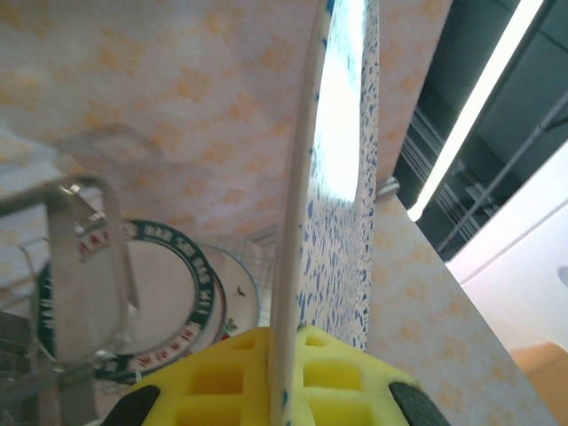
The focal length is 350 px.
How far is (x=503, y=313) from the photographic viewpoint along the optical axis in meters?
2.409

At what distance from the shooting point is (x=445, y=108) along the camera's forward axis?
112.57 inches

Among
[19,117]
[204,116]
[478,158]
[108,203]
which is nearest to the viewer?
[108,203]

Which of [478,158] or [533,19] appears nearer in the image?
[533,19]

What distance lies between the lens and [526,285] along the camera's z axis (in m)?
2.126

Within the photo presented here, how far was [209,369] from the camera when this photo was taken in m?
0.072

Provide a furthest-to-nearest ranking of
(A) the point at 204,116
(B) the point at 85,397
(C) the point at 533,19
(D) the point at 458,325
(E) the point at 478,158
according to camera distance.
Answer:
(E) the point at 478,158 > (C) the point at 533,19 > (D) the point at 458,325 > (A) the point at 204,116 > (B) the point at 85,397

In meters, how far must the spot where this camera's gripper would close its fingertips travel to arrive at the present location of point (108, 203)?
0.304

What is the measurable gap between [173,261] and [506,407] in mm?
707

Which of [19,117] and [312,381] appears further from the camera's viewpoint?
[19,117]

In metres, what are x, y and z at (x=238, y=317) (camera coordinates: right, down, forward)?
(-0.056, 0.140, 0.472)

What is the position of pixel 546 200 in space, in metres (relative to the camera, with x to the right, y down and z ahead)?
(1.393, -0.072, 1.806)

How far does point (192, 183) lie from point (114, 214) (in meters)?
0.291

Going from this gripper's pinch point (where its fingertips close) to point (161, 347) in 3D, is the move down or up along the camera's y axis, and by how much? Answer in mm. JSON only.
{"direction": "down", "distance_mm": 101}

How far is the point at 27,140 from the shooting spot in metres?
0.428

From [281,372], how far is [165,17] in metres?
0.415

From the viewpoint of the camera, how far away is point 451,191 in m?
2.992

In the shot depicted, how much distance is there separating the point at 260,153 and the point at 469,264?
2.501 m

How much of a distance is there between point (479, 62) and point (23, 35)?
9.875ft

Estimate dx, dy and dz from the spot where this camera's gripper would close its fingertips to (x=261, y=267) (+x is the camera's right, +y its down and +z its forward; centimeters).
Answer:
(-3.0, 5.0, 45.8)

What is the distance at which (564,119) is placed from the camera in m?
1.807

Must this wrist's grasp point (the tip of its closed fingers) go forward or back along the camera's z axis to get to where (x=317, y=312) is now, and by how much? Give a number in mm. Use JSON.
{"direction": "forward", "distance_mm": 19}

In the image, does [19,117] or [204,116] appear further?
[204,116]

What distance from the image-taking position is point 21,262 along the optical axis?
614mm

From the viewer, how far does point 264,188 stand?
0.731m

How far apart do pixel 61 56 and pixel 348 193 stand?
0.369m

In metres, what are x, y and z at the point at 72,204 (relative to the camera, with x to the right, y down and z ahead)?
(-0.221, -0.010, 0.369)
